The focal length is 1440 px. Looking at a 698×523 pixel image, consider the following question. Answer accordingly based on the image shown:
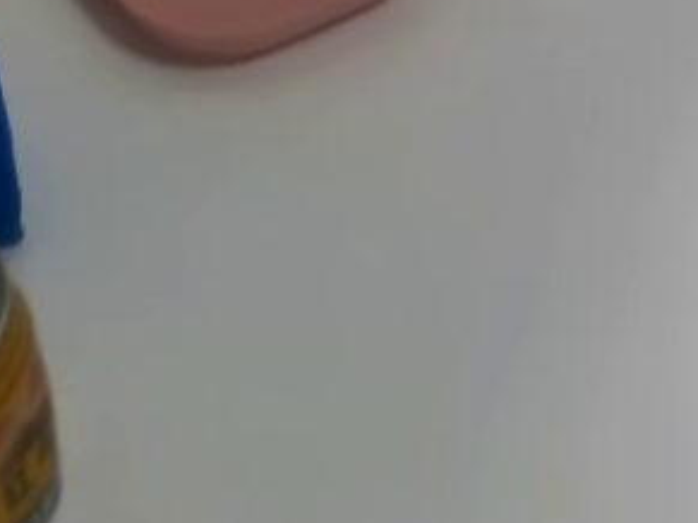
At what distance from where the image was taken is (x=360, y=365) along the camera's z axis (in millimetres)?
454

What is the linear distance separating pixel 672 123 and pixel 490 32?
0.076 m

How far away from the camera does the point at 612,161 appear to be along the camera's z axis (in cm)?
51.6

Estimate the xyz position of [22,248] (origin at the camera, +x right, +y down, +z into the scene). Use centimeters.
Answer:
(-10.8, -0.5, 47.6)

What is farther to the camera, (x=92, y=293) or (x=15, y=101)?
(x=15, y=101)

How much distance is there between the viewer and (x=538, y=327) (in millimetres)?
468

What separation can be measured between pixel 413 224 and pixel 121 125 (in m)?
0.111

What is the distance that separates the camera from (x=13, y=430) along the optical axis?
0.363m

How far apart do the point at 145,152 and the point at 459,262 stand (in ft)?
0.384

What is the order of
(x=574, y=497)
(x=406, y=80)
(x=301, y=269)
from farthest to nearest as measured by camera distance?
(x=406, y=80) → (x=301, y=269) → (x=574, y=497)

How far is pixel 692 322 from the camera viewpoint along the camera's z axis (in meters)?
0.472

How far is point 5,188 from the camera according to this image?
18.12 inches

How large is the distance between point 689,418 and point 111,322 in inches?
7.15

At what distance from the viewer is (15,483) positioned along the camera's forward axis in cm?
37.8

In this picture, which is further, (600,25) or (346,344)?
(600,25)

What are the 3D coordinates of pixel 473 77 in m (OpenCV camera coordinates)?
(0.045, -0.066, 0.540)

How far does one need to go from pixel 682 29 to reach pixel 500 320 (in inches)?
6.23

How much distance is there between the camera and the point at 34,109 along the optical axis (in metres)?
0.519

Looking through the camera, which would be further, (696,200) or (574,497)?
(696,200)

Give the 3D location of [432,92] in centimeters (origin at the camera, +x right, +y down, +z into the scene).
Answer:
(3.0, -6.1, 53.5)

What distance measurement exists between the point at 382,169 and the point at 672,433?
0.136m

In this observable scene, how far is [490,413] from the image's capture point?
44.5 centimetres

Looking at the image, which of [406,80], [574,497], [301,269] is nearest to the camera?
[574,497]
